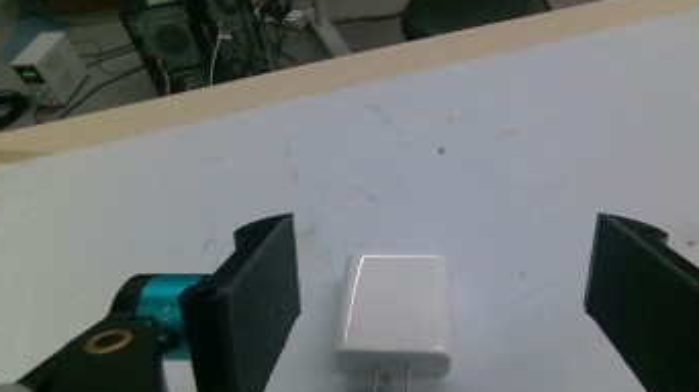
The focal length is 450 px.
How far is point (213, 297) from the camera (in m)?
0.072
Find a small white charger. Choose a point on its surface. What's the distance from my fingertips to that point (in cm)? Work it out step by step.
Where the fingertips would meet: pixel (443, 268), depth ≈ 11.4 cm
Small white charger: pixel (395, 313), depth ≈ 18.2 cm
Ahead = object depth − fingertip depth = 18.2 − 11.4 = 6.8 cm
Right of the fingertips ≈ -1.4 cm
Down from the fingertips ≈ 2.3 cm
Total distance = √(ahead² + right² + down²) = √(6.8² + (-1.4)² + 2.3²) = 7.3 cm
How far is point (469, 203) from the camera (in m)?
0.256
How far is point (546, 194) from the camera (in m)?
0.259
